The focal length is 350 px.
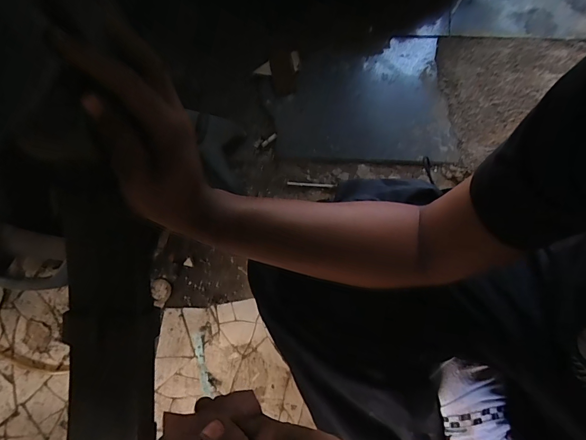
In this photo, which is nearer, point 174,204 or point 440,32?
point 174,204

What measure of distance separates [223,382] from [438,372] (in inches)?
12.57

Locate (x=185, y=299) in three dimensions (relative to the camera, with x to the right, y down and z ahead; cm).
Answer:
(-18.1, 13.5, 60.5)

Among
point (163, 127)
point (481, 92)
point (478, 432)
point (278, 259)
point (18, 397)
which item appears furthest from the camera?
point (481, 92)

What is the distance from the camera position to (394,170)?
64.6 centimetres

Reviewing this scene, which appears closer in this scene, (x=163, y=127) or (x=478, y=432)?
(x=163, y=127)

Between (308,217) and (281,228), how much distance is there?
0.105 ft

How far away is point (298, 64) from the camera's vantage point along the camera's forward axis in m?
0.704

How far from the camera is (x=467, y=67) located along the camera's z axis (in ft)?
2.203

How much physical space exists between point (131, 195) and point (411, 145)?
1.741 feet

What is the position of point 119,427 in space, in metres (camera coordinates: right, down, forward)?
(-0.150, 0.179, 0.310)

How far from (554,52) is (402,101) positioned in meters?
0.293

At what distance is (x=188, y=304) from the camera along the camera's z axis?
1.974ft

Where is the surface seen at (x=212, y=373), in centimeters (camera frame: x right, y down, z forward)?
(-12.7, 24.0, 56.0)

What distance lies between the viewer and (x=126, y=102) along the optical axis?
25.5 cm

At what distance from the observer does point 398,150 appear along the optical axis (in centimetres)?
66.0

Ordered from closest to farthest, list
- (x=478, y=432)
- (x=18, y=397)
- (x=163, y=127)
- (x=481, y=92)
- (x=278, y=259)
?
1. (x=163, y=127)
2. (x=278, y=259)
3. (x=478, y=432)
4. (x=18, y=397)
5. (x=481, y=92)

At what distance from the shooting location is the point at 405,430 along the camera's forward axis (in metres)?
0.389

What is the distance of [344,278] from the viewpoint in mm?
367

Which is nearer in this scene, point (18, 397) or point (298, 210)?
point (298, 210)

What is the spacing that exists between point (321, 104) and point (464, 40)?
0.308 metres

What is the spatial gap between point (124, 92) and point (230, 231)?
5.39 inches

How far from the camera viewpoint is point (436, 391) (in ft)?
1.411
